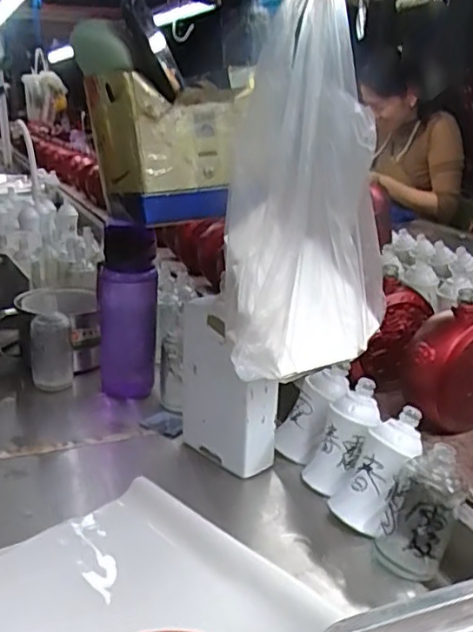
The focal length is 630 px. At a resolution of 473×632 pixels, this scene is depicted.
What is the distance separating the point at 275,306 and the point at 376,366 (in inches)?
8.19

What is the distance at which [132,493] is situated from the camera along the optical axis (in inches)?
23.84

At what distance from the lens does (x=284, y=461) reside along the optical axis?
68.8cm

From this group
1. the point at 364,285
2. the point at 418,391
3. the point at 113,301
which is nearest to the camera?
the point at 364,285

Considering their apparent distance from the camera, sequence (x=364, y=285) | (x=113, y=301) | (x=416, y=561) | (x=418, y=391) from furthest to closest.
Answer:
1. (x=113, y=301)
2. (x=418, y=391)
3. (x=364, y=285)
4. (x=416, y=561)

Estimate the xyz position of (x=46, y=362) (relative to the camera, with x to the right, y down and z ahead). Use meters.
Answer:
(-0.250, 0.061, 0.824)

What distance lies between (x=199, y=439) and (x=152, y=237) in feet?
0.850

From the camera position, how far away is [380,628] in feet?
1.274

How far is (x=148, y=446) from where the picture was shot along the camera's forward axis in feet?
2.335

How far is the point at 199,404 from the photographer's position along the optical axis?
27.20 inches

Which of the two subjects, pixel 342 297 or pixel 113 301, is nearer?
pixel 342 297

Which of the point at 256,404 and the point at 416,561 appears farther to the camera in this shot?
the point at 256,404

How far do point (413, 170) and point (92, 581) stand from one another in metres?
1.873

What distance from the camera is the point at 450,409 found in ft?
2.212

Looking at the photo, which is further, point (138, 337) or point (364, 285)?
point (138, 337)

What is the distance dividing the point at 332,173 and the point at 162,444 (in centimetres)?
36.4

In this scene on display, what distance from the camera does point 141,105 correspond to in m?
0.554

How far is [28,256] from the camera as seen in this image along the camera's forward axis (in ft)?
3.829

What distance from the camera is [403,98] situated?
6.827 feet

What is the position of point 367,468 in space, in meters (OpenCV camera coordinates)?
(0.122, 0.142, 0.587)

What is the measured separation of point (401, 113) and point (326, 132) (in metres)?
1.762

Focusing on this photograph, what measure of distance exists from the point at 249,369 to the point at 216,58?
1.323 feet

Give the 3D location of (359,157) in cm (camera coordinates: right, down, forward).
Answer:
(10.2, -13.1, 52.3)
